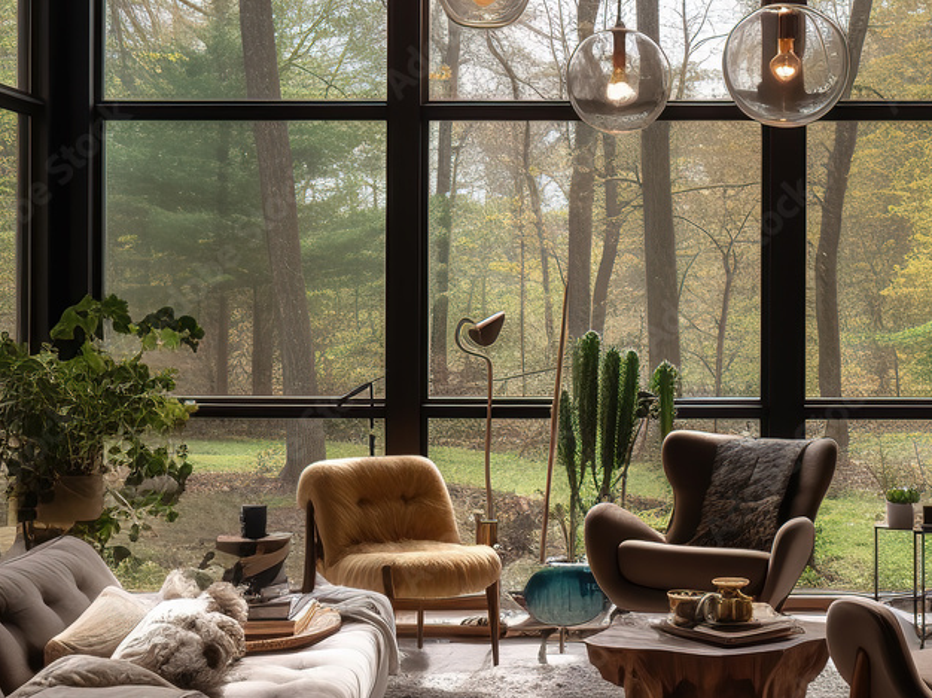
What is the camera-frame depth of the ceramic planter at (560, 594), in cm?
501.6
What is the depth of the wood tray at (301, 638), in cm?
372.3
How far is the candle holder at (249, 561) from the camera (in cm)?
406.2
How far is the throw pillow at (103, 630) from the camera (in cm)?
322.1
